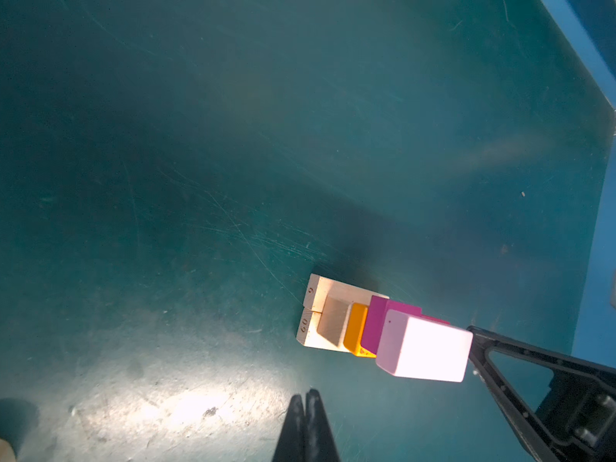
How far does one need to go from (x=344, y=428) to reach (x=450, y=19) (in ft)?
1.214

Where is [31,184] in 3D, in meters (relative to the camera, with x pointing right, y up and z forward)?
(-0.133, 0.021, 0.125)

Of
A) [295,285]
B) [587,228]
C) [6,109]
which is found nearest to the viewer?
[6,109]

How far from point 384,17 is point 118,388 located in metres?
0.312

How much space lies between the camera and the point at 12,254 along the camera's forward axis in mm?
121

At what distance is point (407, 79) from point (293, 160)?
5.33 inches

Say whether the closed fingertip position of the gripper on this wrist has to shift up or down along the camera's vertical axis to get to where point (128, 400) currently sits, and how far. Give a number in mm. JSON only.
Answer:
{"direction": "down", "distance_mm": 34}

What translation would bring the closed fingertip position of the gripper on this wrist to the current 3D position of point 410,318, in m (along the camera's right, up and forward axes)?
(0.054, 0.017, 0.039)

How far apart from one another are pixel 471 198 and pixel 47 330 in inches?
14.47

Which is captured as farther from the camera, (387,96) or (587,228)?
(587,228)

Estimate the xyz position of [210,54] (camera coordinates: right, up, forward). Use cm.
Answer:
(-5.9, 9.8, 16.4)

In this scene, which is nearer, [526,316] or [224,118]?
[224,118]

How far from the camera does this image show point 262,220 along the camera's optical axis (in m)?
0.180

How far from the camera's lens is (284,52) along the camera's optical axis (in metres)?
0.187

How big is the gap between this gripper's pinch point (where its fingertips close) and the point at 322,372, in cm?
12.9

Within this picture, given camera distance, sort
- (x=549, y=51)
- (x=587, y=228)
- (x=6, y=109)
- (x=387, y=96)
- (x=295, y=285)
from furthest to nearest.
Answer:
(x=587, y=228) → (x=549, y=51) → (x=387, y=96) → (x=295, y=285) → (x=6, y=109)

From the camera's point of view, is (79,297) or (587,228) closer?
(79,297)

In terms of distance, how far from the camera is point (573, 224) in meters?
0.431

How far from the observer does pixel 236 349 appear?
0.567ft

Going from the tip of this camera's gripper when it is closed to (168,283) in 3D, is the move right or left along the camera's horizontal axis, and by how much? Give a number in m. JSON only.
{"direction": "left", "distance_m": 0.082}

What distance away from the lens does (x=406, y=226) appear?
0.248m

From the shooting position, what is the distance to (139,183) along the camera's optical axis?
5.74 inches

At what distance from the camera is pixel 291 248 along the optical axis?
0.191 meters

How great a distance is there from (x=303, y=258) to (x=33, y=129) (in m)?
0.159

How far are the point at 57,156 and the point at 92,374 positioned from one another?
10.8 cm

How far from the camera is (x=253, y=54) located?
0.177 m

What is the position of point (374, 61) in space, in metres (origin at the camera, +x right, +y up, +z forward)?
(0.054, 0.128, 0.225)
